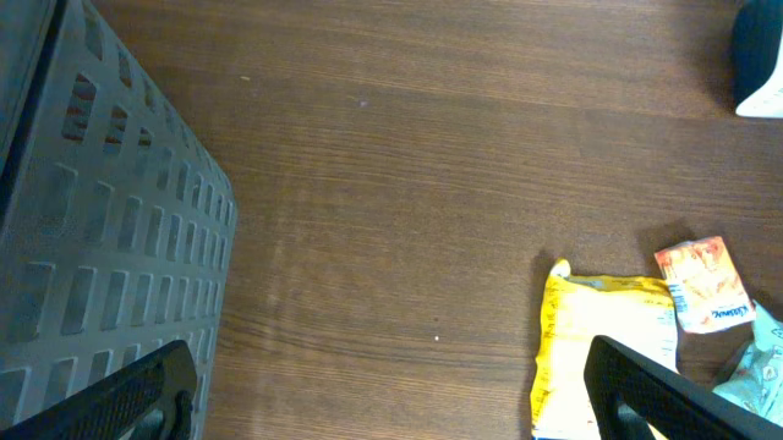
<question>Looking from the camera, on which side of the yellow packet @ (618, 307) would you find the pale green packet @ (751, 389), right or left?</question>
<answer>right</answer>
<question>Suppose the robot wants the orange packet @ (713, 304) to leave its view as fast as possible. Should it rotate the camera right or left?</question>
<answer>left</answer>
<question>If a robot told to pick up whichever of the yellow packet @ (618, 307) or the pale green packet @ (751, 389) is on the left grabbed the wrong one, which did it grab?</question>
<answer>the pale green packet</answer>
